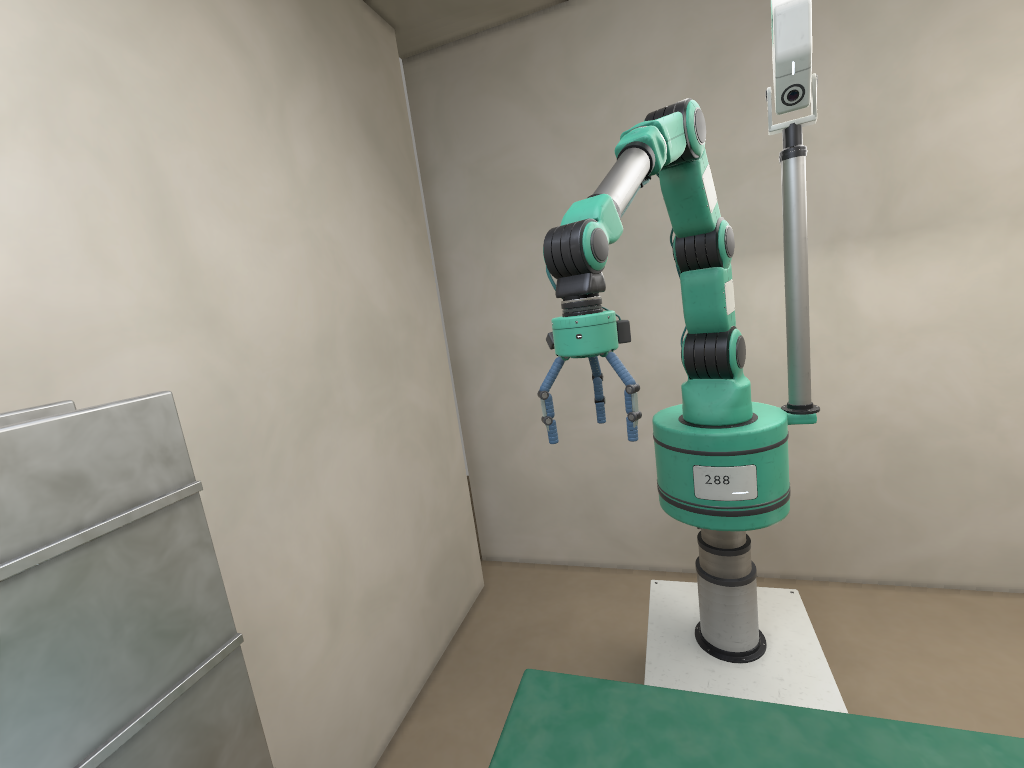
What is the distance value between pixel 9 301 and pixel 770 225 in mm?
2204

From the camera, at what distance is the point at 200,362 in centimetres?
104.6

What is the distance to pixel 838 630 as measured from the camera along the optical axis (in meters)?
1.79

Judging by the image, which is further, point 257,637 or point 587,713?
point 257,637

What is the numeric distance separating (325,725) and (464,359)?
1565 millimetres

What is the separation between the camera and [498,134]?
6.923ft

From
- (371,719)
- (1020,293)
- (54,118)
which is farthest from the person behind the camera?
(1020,293)

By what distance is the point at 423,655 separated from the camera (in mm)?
1813

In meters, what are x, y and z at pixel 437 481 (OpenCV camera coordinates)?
(-0.322, 0.422, 2.012)

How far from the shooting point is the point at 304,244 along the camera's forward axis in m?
1.37

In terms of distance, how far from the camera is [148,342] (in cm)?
94.6

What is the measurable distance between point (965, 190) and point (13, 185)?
8.554ft

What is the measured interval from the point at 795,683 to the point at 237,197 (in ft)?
6.28

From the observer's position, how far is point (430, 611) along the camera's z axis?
1.88 meters

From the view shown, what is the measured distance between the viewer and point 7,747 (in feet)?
1.54

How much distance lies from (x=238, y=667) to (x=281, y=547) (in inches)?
21.18

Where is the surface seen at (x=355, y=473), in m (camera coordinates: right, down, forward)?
(-0.510, 0.291, 1.513)

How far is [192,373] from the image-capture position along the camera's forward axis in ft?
3.37

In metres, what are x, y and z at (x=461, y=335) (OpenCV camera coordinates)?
(-0.258, -0.248, 2.377)

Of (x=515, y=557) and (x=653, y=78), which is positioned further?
(x=515, y=557)

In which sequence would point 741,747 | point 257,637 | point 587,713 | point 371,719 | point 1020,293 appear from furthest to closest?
point 1020,293, point 371,719, point 257,637, point 587,713, point 741,747

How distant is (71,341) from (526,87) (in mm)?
1913

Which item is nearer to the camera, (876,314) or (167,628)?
(167,628)
